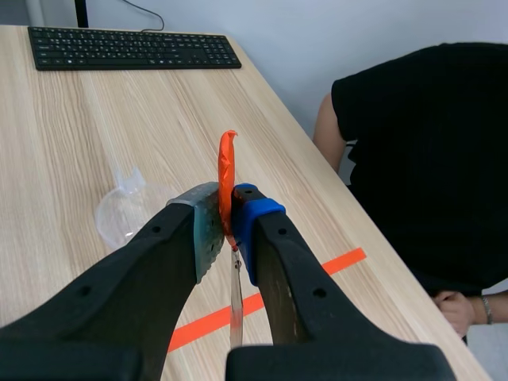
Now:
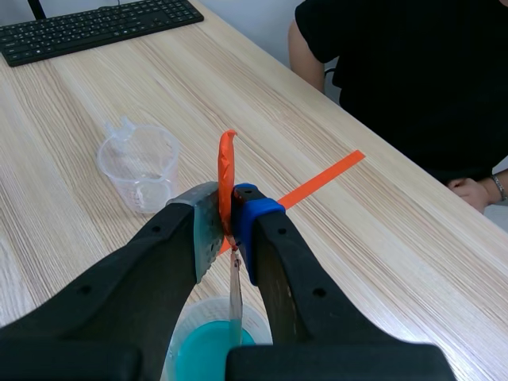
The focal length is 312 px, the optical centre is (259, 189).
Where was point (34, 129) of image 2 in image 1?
[40, 145]
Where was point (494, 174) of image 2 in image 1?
[483, 295]
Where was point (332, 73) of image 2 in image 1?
[350, 148]
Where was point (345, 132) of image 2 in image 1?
[352, 224]
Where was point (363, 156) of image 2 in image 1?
[364, 256]
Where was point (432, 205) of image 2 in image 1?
[422, 328]
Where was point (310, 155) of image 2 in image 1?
[312, 243]
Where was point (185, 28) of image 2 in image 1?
[220, 72]
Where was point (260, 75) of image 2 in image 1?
[282, 140]
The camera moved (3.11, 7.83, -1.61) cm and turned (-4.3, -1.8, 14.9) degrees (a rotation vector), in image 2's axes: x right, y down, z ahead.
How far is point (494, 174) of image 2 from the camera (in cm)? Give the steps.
In image 1: (483, 295)
Lens distortion: too large to triangulate
Depth by eye: about 69.8 cm
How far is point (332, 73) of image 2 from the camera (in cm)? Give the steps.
In image 1: (350, 148)
Lens distortion: small
Without the rotation = (350, 148) rotated by (4.3, 1.8, -14.9) degrees = (345, 100)
Disparity in y = 100 - 73 = 27 px
Pixels from centre = 100 - 189 = -89 px
Depth = (focal length * move down - pixels from centre * move ahead) / disparity = (312 * 7.83 - (-89) * (-1.61)) / 27 = (2442.96 - 143.29) / 27 = 2299.67 / 27 = 85.2 cm
